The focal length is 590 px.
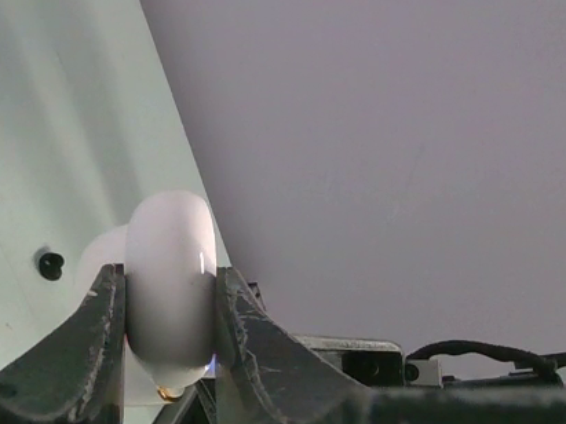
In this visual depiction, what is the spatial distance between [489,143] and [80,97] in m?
0.53

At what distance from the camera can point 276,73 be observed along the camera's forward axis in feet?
2.79

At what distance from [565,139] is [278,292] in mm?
451

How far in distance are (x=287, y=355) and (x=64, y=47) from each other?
0.59 meters

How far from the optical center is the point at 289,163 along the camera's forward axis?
0.89 m

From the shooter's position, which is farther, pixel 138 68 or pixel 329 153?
pixel 329 153

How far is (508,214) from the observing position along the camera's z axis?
854 mm

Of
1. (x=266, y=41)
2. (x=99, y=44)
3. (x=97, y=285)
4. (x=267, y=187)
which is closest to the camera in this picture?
(x=97, y=285)

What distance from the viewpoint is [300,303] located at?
96.8 cm

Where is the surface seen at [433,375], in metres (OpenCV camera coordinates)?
(0.054, 0.060, 0.230)

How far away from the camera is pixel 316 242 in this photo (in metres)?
0.93

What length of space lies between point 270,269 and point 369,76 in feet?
1.09

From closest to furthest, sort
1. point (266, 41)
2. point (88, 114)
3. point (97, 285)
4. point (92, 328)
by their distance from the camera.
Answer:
point (92, 328)
point (97, 285)
point (88, 114)
point (266, 41)

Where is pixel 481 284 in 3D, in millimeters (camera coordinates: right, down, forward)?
(274, 102, 895)

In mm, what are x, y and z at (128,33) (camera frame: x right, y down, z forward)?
(-203, -234, 752)

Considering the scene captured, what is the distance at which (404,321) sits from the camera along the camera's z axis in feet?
3.09

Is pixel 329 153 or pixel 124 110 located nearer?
pixel 124 110

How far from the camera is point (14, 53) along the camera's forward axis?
0.52 metres

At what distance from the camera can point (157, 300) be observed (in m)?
0.14

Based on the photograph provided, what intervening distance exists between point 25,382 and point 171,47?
844 millimetres

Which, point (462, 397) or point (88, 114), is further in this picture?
point (88, 114)

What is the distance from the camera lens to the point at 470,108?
2.679 ft

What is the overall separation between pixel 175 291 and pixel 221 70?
76.0 cm
